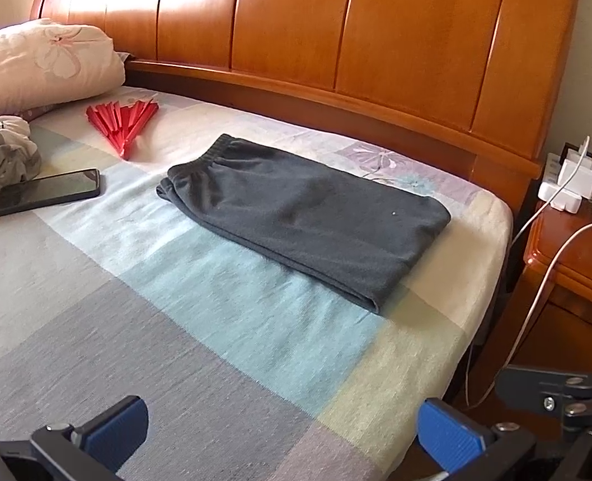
The distance from the camera to the point at x=118, y=293 is thirty-seven centimetres.
Relative to the camera, the point at x=70, y=224 sits at a depth of forty-six centimetres.
Seen from the camera, the point at x=20, y=213 lies at a depth of forty-eight centimetres.
